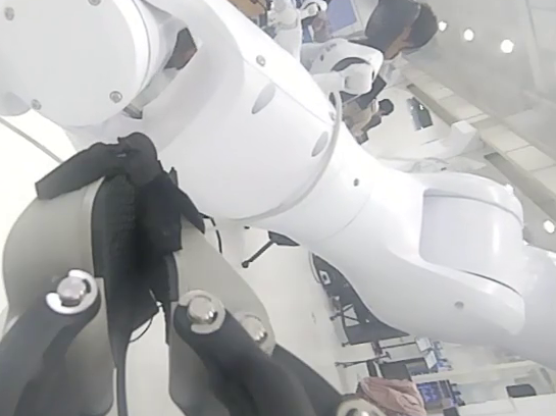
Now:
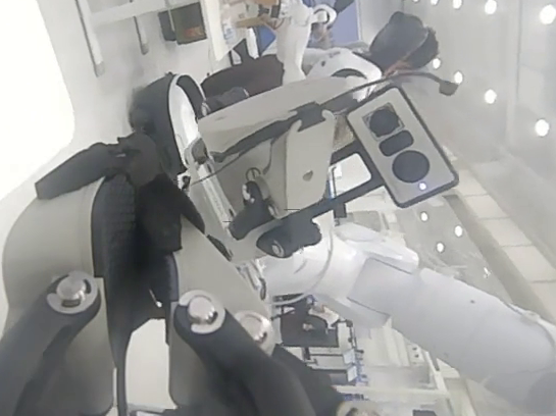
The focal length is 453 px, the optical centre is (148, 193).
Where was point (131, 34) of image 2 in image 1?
hidden
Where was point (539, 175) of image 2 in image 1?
out of view
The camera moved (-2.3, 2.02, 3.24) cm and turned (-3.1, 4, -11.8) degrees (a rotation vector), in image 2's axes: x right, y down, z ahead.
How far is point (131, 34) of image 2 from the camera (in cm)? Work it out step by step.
Match in image 1: hidden, so can't triangulate
Estimated depth ≈ 261.5 cm
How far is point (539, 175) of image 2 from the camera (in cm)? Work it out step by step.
Match in image 1: out of view, so can't triangulate
Estimated depth ≈ 528.5 cm
